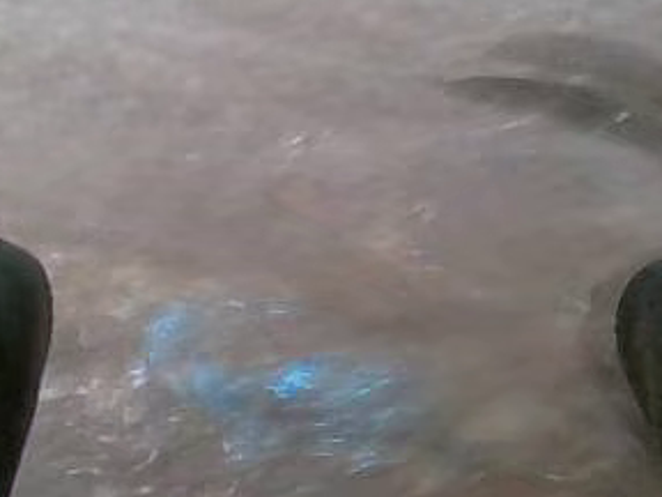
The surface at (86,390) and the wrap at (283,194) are 4.1cm apart.
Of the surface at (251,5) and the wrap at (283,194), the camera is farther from the surface at (251,5).
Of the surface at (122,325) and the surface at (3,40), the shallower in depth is the surface at (122,325).
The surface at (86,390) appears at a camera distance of 11.9cm.
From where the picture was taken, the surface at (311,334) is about 11.8cm away.
